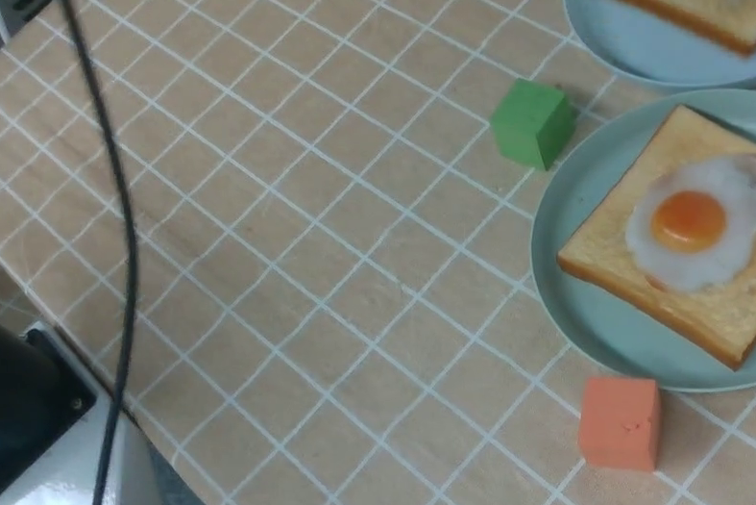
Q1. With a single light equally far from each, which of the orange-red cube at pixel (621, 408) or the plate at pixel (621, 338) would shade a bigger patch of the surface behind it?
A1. the plate

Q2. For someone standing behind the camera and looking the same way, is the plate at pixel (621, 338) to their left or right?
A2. right

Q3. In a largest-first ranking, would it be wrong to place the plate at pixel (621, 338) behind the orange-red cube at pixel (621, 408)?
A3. yes

